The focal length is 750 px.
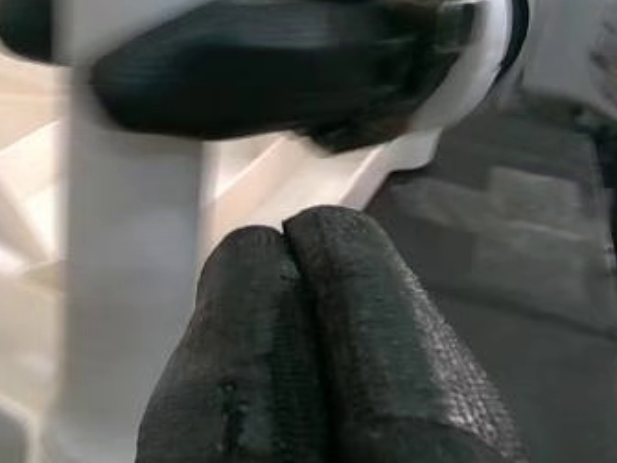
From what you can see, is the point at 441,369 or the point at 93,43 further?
the point at 93,43

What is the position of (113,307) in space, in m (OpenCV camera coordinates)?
(-0.045, 0.017, 0.171)

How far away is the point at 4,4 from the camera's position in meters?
0.18

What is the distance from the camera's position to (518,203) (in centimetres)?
45.8

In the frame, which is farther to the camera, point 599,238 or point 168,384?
point 599,238

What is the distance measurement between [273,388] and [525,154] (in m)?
0.49

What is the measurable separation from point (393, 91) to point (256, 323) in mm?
103

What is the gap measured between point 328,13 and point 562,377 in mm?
228

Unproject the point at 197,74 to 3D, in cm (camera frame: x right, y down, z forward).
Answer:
(-2.0, -2.8, 13.3)

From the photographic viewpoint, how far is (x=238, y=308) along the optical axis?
0.07 m

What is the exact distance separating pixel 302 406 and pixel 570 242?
0.39m

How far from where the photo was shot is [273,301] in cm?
7.4

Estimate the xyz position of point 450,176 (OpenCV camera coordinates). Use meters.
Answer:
(0.088, -0.035, 0.480)

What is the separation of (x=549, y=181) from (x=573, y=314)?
0.479 ft

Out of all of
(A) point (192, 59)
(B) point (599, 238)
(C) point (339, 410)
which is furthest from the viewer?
(B) point (599, 238)

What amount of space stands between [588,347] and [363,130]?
0.716 feet

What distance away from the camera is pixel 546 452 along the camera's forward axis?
0.942 ft

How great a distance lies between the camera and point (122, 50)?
0.13m

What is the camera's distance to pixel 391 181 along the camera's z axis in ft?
1.52

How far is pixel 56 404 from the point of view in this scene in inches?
7.44

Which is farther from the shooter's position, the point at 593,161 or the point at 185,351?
the point at 593,161

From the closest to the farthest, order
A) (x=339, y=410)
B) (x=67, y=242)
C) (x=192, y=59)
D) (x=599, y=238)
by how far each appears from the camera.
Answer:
(x=339, y=410) < (x=192, y=59) < (x=67, y=242) < (x=599, y=238)

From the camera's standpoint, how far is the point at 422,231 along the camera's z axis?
0.42 meters
